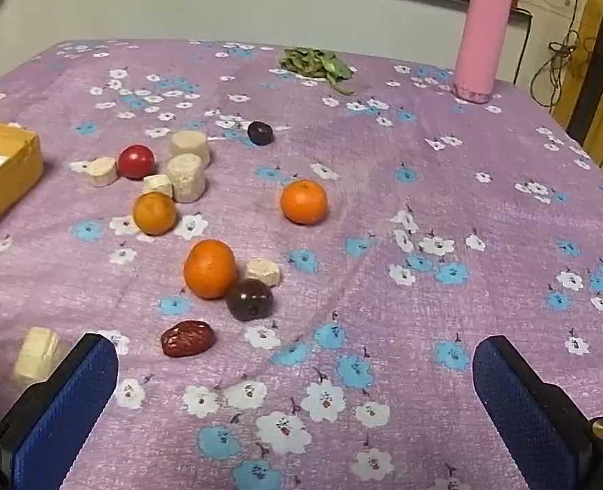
(1) Which sits in front relative to the camera, pixel (48, 447) or pixel (323, 464)? Tell me briefly.
Solution: The nearer to the camera, of pixel (48, 447) and pixel (323, 464), is pixel (48, 447).
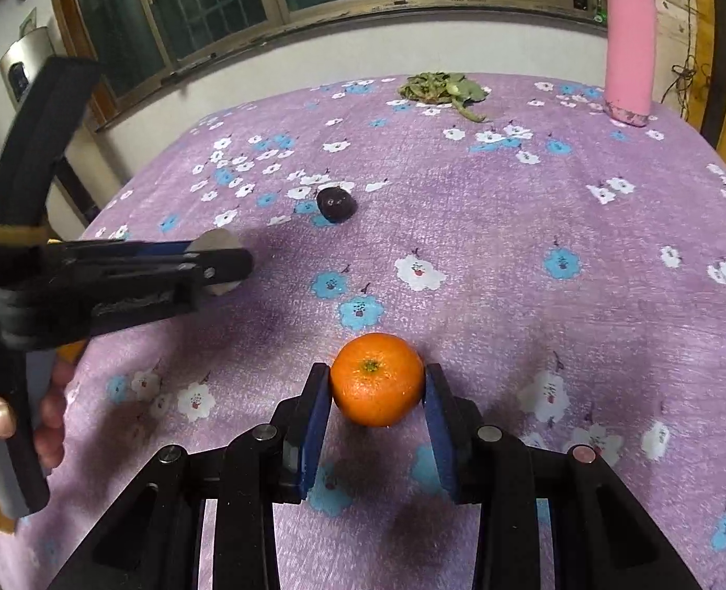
(2) Which sits in front relative to the camera, pixel (408, 254) or pixel (489, 90)? Tell me briefly.
Solution: The nearer to the camera, of pixel (408, 254) and pixel (489, 90), is pixel (408, 254).
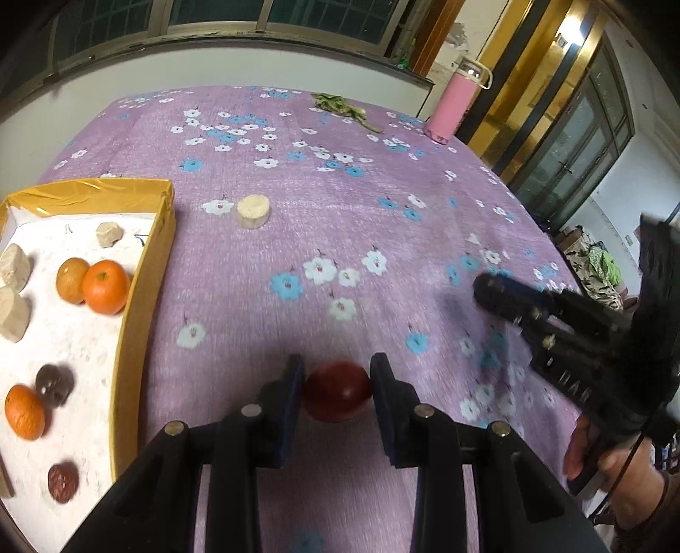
(3) Which sits in front relative to the camera, pixel (341, 253) or pixel (537, 200)? Tell me briefly.
Solution: The nearer to the camera, of pixel (341, 253) and pixel (537, 200), is pixel (341, 253).
